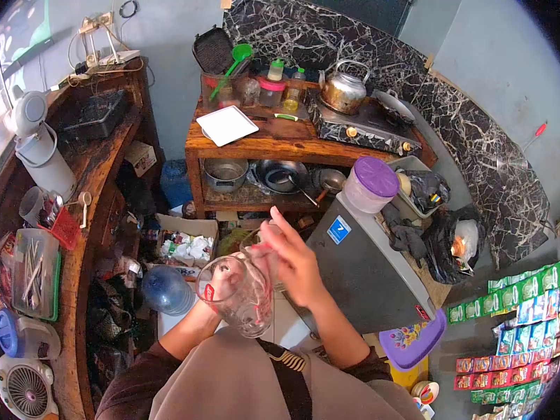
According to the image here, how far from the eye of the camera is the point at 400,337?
2.452ft

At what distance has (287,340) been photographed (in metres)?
1.254

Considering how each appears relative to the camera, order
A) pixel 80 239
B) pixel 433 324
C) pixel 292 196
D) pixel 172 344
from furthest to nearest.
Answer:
pixel 292 196 → pixel 433 324 → pixel 80 239 → pixel 172 344

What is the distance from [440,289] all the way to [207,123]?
107.4 centimetres

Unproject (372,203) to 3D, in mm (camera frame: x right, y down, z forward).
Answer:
(256, -19, 559)

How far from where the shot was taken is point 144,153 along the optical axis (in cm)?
110.9

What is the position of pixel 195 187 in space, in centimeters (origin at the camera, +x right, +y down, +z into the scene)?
(-42.7, -11.5, 102.8)

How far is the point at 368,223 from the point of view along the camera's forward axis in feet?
1.991

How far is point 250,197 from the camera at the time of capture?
4.186ft

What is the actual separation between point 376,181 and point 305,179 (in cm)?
82.7

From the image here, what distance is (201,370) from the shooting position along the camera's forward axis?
19.1cm

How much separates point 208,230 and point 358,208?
115.1cm

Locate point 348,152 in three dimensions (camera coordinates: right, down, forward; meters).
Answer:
(0.340, -0.281, 1.000)

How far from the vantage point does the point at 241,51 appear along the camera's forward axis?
86.9cm

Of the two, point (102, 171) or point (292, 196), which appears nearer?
point (102, 171)

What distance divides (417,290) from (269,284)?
1.654 feet

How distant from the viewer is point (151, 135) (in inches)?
43.70

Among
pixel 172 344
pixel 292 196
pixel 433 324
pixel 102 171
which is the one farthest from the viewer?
pixel 292 196

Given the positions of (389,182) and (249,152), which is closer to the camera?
(389,182)

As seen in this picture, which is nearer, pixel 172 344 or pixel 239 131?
pixel 172 344

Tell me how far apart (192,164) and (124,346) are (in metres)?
0.901

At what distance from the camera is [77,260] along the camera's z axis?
0.460 meters

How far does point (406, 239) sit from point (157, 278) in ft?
3.756
